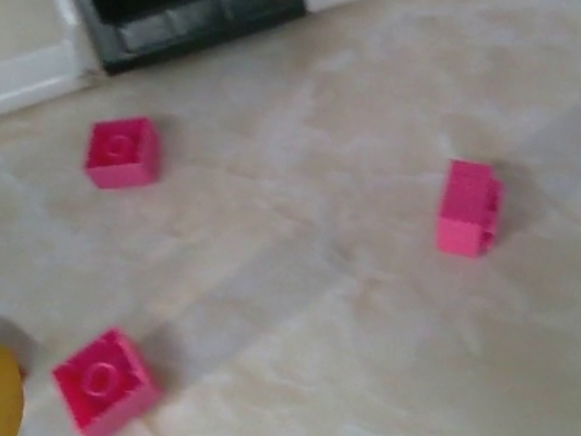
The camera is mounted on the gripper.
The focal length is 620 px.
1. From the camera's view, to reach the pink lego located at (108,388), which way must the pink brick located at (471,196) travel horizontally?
Left
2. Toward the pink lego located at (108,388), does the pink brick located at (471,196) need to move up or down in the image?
Down
